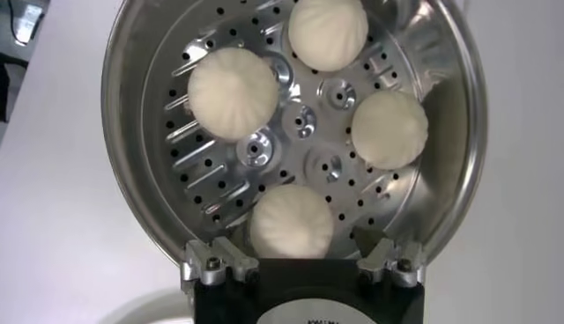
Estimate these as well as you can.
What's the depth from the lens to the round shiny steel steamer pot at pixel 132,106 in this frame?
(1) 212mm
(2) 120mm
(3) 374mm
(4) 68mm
(1) 212mm
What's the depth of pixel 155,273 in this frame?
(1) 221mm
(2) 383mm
(2) 383mm
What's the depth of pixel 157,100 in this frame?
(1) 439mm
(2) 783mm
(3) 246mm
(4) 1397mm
(3) 246mm
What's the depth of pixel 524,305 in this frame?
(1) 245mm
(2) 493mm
(2) 493mm
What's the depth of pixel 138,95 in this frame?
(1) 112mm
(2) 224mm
(2) 224mm
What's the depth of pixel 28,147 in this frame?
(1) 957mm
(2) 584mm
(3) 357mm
(3) 357mm
